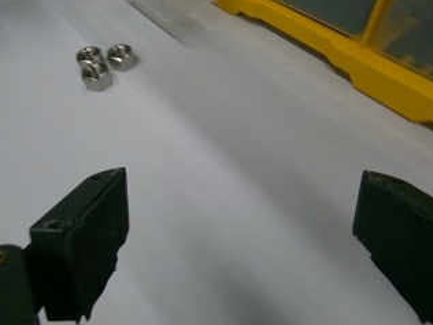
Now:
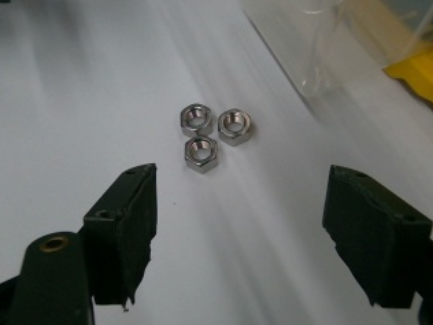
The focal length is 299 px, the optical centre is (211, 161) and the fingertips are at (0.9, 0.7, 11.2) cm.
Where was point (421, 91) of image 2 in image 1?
[249, 12]
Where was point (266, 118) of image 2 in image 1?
[148, 52]
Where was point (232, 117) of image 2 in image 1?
[118, 50]
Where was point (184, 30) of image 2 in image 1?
[74, 12]
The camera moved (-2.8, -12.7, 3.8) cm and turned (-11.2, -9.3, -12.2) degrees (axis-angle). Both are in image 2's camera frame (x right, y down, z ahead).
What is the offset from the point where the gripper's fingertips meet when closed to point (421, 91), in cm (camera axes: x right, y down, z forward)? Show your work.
Match in image 1: (249, 12)
Lens distortion: small
Without the rotation = (249, 12) rotated by (11.2, 9.3, 12.2) degrees = (352, -59)
Disparity in y = -59 − 91 = -150 px
Pixels from centre = -59 − 161 = -220 px
Depth = (focal length × move down − pixels from centre × move ahead) / disparity = (299 × (-12.7) − (-220) × 3.8) / (-150) = (-3797.3 − (-836)) / (-150) = -2961.3 / (-150) = 19.7 cm
Right of the camera ≈ 14.0 cm
Down from the camera ≈ -4.7 cm
From the fingertips = (right, down, depth) − fingertips = (14.0, -4.7, 19.7) − (0.9, 0.7, 11.2) = (13.1, -5.4, 8.5) cm
Between the fingers? no
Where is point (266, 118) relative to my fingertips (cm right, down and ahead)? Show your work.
Match in image 1: (148, 52)
Lens distortion: small
Without the rotation = (148, 52) rotated by (11.2, 9.3, 12.2) degrees = (226, -25)
Disparity in y = -25 − 118 = -143 px
Pixels from centre = -25 − 161 = -186 px
Depth = (focal length × move down − pixels from centre × move ahead) / disparity = (299 × (-12.7) − (-186) × 3.8) / (-143) = (-3797.3 − (-706.8)) / (-143) = -3090.5 / (-143) = 21.6 cm
Right of the camera = (x − centre x) × depth / focal length = (266 − 211) × 21.6 / 299 = 4.0 cm
Down from the camera = (y − centre y) × depth / focal length = (118 − 161) × 21.6 / 299 = -3.1 cm
From the fingertips = (right, down, depth) − fingertips = (4.0, -3.1, 21.6) − (0.9, 0.7, 11.2) = (3.1, -3.8, 10.4) cm
Between the fingers? no
